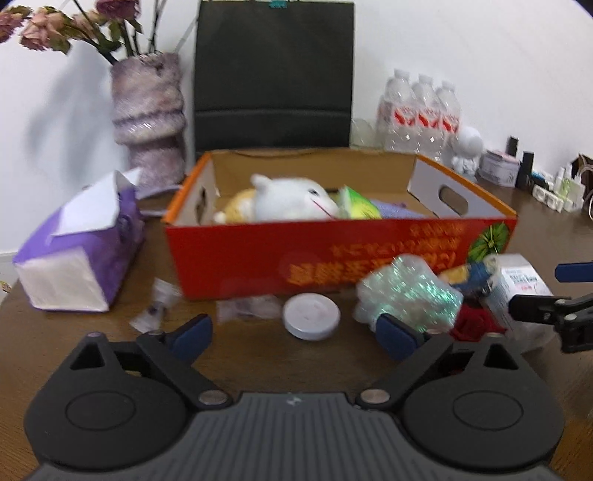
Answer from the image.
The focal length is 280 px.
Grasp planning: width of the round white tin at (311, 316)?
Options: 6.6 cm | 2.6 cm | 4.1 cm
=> 4.1 cm
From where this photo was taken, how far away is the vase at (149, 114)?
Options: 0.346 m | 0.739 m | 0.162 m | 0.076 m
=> 0.346 m
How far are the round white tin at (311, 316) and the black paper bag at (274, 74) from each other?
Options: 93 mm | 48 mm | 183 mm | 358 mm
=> 358 mm
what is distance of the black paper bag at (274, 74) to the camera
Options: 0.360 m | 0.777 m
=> 0.360 m
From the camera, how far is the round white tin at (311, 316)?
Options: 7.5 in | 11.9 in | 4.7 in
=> 7.5 in
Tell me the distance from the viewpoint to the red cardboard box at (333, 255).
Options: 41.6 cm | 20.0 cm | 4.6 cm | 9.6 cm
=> 20.0 cm
